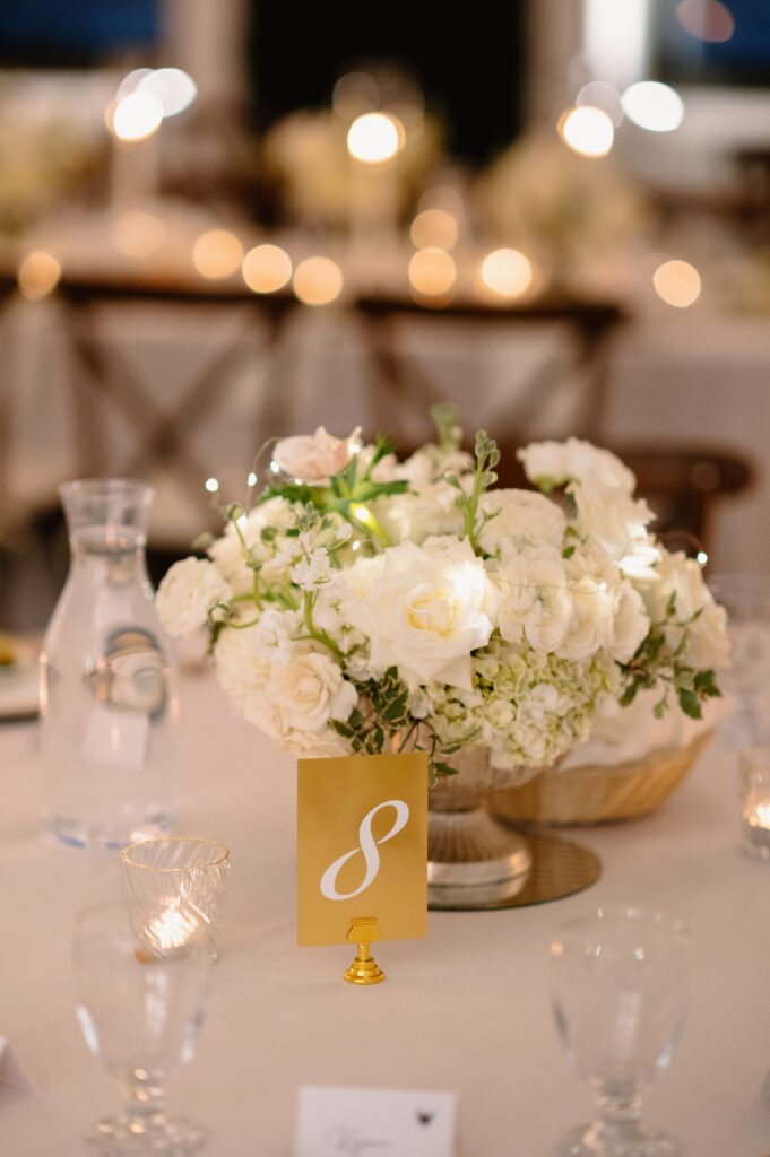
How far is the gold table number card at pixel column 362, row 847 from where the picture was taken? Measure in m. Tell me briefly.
The depth is 1.61 meters.
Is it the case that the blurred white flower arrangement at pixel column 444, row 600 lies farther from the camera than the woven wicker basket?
nope
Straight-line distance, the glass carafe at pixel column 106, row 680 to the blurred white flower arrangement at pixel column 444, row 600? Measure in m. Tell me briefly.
It comes to 0.37 meters.
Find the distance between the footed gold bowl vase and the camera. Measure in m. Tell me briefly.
About 1.76 meters from the camera.
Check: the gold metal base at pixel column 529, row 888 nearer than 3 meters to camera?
yep
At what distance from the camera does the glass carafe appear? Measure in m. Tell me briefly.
Depth: 1.86 meters.
